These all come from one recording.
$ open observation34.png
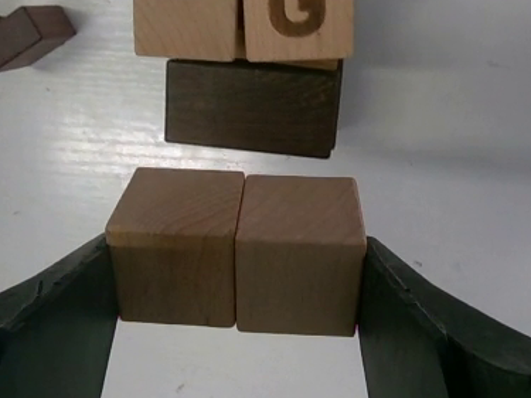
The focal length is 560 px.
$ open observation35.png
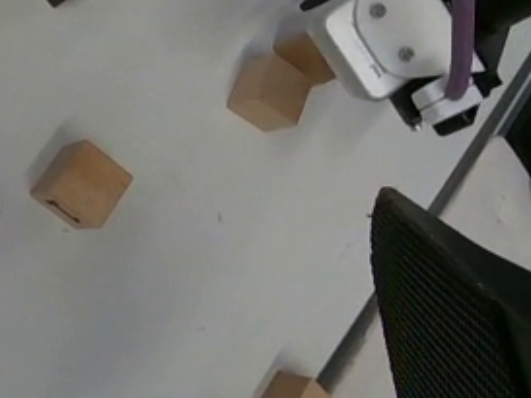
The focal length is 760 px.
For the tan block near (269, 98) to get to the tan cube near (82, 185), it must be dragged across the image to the left.
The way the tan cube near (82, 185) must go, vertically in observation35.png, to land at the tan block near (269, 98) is up.
